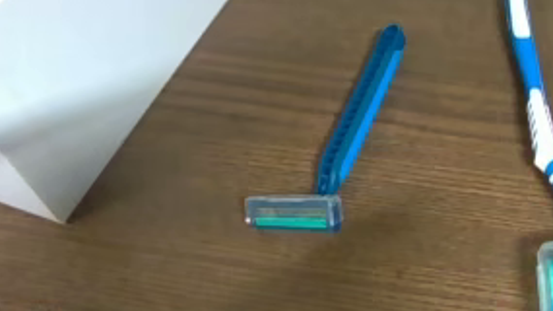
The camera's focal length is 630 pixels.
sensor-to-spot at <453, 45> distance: 29 centimeters
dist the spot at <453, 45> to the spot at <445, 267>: 11 centimeters
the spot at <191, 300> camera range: 24 centimeters
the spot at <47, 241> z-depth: 26 centimeters
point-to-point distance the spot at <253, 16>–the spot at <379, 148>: 11 centimeters
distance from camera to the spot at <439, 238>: 23 centimeters
